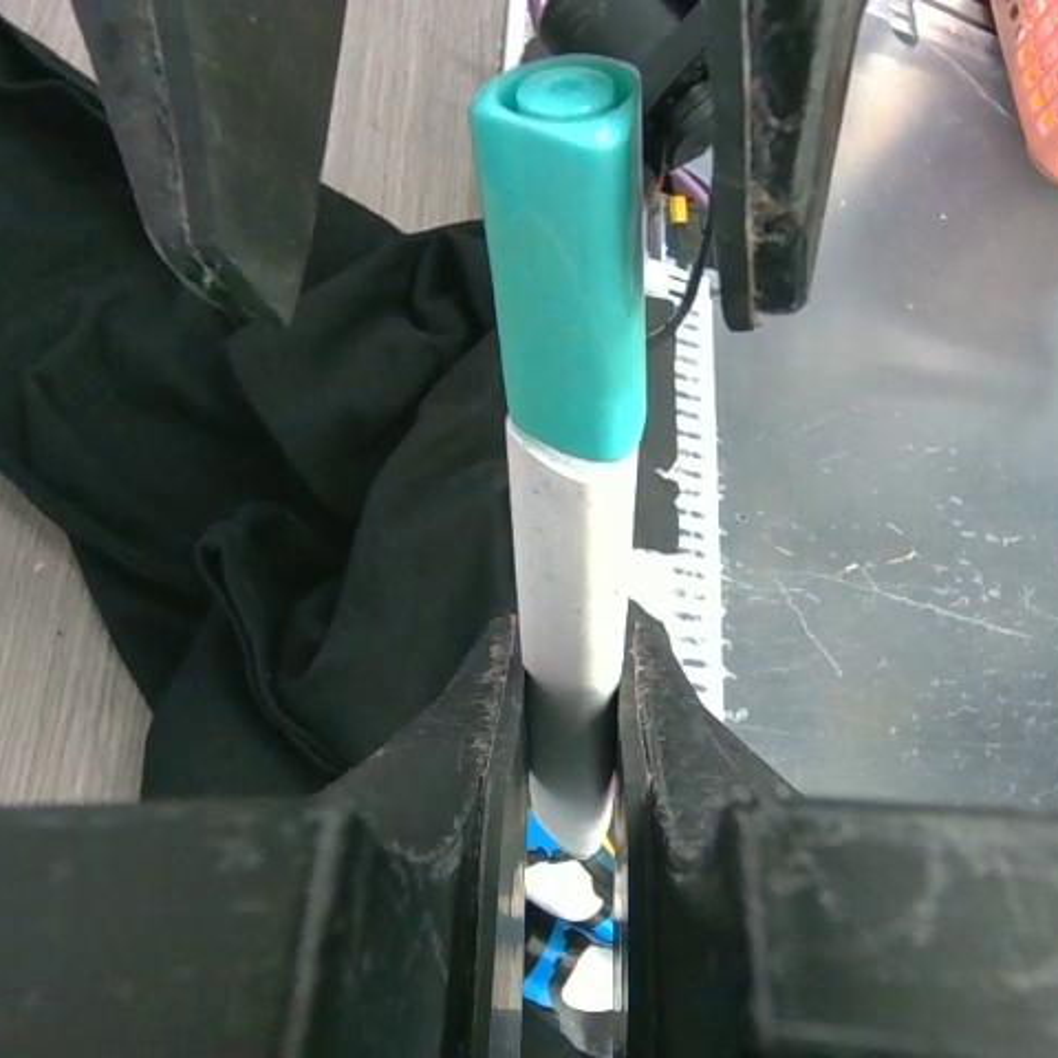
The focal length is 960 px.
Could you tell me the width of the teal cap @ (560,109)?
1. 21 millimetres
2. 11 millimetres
2. 11 millimetres
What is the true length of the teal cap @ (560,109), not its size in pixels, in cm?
3.0 centimetres.
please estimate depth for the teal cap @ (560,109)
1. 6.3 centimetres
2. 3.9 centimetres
1. 6.3 centimetres
